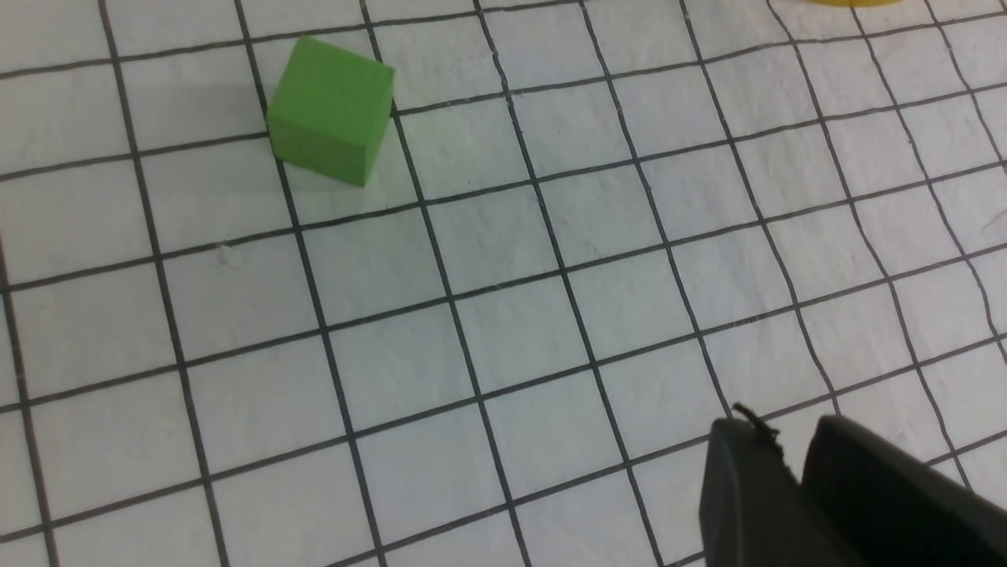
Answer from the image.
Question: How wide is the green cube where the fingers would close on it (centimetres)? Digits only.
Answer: 3.8

